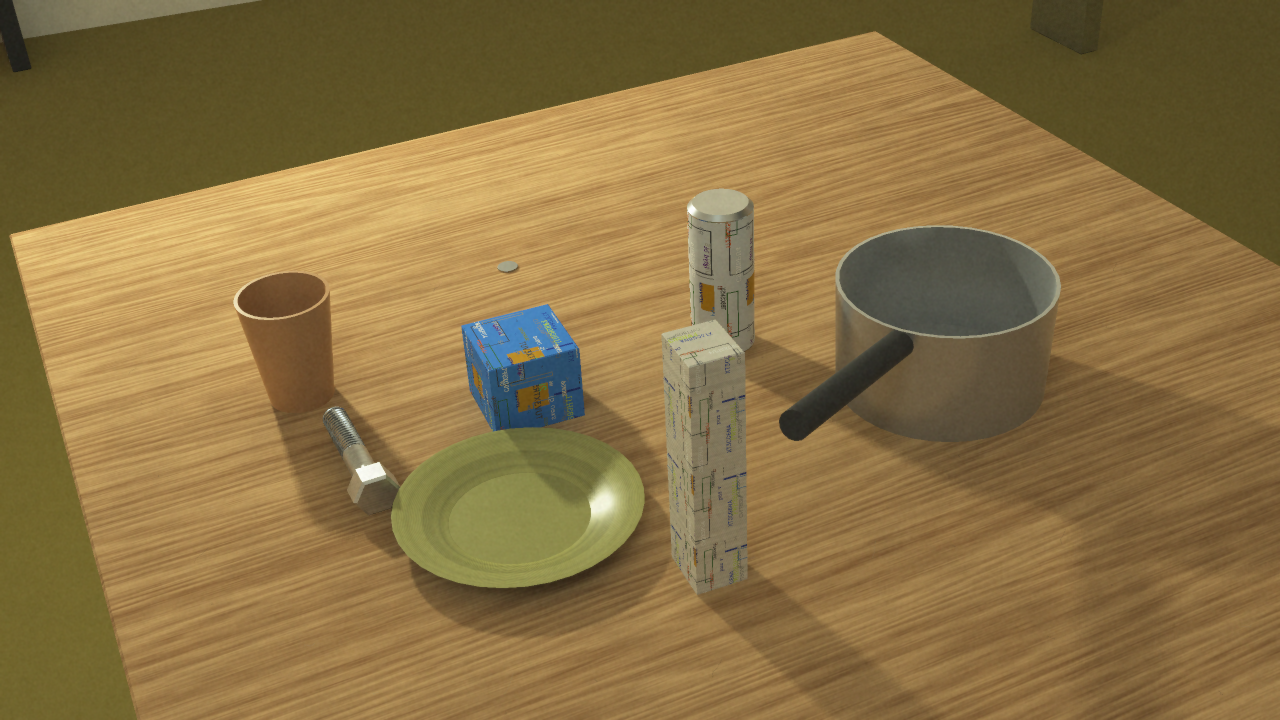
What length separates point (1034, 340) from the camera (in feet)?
3.69

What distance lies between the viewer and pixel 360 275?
1.41 m

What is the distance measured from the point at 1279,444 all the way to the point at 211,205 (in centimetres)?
101.9

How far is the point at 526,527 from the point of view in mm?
1086

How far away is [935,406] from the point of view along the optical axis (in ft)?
3.73

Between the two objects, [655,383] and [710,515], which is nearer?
[710,515]

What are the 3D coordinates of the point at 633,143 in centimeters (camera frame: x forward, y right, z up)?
(161.3, -0.7, 22.9)

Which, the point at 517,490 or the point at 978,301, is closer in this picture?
the point at 517,490

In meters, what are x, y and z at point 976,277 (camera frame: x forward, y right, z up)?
(1.250, 0.276, 0.068)

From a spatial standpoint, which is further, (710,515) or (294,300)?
(294,300)

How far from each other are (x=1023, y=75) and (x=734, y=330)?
2.72m

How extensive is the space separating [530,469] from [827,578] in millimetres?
244

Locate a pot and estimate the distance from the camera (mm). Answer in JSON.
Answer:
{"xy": [935, 368], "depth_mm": 1116}

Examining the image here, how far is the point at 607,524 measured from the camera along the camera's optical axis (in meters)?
1.07

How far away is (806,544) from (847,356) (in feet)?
0.58

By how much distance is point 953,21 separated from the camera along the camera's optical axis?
405.3cm

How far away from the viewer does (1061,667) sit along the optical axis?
954 millimetres

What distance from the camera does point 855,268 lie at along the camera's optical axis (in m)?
1.22

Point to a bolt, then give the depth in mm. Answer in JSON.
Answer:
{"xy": [365, 473], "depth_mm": 1103}
